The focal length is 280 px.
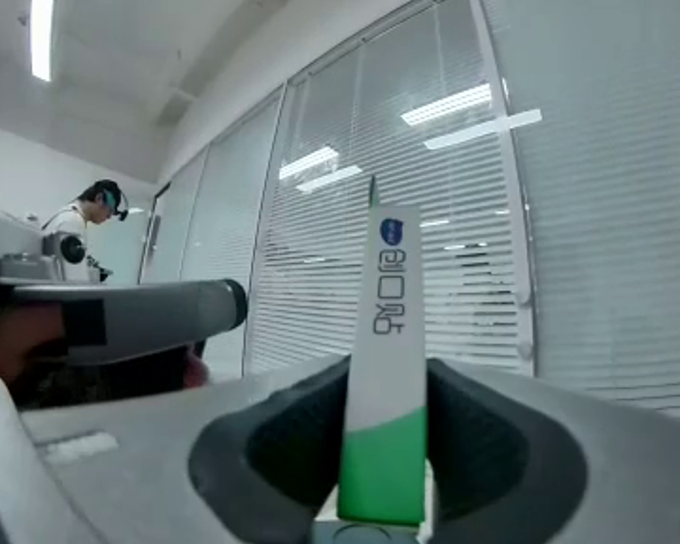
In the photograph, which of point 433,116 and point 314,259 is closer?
point 433,116

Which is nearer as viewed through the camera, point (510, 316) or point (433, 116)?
point (510, 316)

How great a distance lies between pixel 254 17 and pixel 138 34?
4.188 ft

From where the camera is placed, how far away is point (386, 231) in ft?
0.38

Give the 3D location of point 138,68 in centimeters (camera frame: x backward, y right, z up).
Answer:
(-239.5, -236.7, 212.4)

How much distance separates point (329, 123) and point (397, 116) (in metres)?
0.37

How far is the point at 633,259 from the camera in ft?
1.27

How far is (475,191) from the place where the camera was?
64.5 cm

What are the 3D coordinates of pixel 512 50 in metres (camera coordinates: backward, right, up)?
(-0.566, 0.490, 0.626)

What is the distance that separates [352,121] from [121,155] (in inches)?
150.12

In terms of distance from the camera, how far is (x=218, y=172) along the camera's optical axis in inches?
74.99

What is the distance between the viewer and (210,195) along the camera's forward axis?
1.91m

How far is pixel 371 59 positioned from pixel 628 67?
3.146 feet

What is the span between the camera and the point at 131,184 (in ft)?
10.94

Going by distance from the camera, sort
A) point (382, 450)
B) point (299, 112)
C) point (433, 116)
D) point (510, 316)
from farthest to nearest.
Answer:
point (299, 112) → point (433, 116) → point (510, 316) → point (382, 450)

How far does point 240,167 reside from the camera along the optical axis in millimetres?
1632

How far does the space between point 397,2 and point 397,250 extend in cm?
141.2

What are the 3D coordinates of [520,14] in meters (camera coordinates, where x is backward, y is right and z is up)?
(-0.542, 0.545, 0.781)

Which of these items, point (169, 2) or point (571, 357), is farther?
point (169, 2)

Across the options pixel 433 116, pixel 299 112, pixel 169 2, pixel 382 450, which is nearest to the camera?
pixel 382 450

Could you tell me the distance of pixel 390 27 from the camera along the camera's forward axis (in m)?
0.94

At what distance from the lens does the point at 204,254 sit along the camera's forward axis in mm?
1787

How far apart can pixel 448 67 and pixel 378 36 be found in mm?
488
